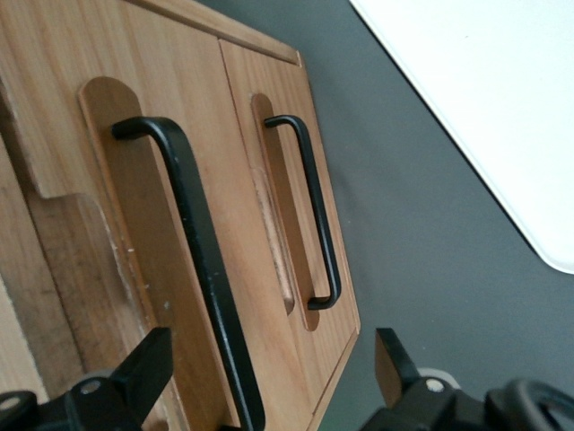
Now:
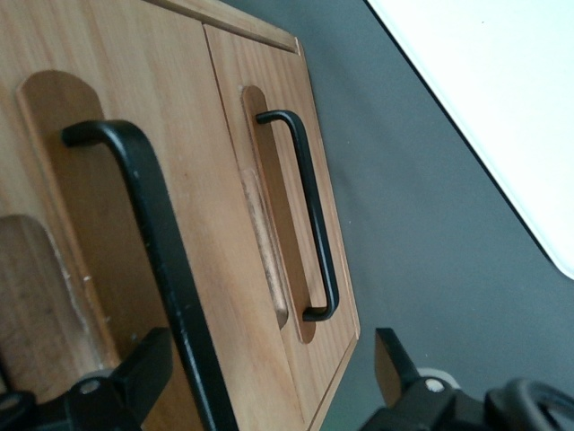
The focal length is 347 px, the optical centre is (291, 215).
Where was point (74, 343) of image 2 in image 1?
[119, 306]
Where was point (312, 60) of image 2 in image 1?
[312, 72]
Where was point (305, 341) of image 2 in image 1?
[310, 329]
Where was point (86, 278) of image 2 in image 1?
[130, 250]
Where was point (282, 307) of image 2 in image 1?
[289, 296]
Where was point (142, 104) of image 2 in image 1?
[170, 107]
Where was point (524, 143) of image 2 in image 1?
[507, 145]
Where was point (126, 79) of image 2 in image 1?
[157, 85]
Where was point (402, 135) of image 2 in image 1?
[396, 139]
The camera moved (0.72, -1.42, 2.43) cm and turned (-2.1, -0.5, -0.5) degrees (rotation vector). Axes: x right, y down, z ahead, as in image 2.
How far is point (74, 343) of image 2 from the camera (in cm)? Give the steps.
Match in image 1: (119, 306)
Lens distortion: small
Without the rotation = (119, 306) rotated by (2.1, 0.5, 0.5) degrees = (124, 291)
Parallax in y = 291 - 343 = -52 px
Pixels from centre = 291 - 215 = 76 px
Depth = (focal length * move down - pixels from centre * move ahead) / parallax = (347 * (-1.42) - 76 * 2.43) / (-52) = (-492.74 - 184.68) / (-52) = -677.42 / (-52) = 13.0 cm
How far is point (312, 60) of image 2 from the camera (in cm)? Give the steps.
Match in image 1: (312, 72)
Lens distortion: small
Without the rotation = (312, 72) rotated by (2.1, 0.5, 0.5) degrees = (317, 57)
Parallax in x = 317 - 312 = 5 px, too small to triangulate
Depth: about 35.9 cm
